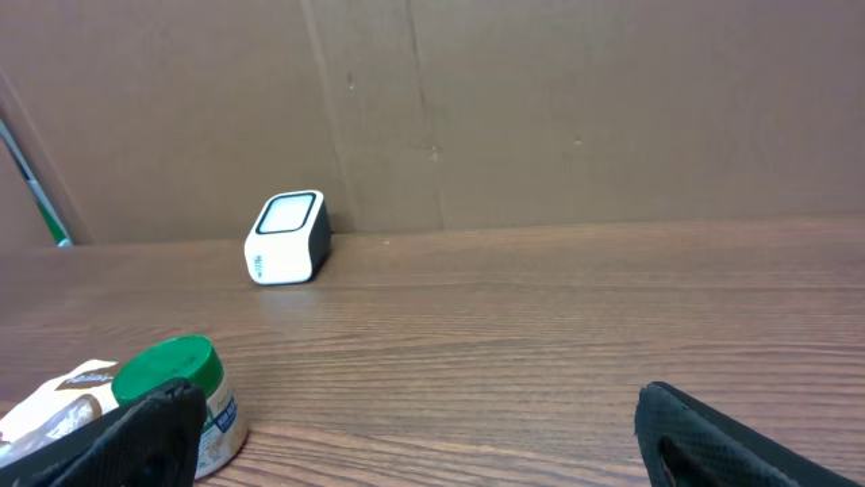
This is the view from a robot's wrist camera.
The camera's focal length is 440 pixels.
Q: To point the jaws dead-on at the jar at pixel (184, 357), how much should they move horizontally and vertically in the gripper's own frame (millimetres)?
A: left: 176 millimetres and down: 134 millimetres
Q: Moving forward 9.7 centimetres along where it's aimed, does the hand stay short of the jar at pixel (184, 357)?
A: yep
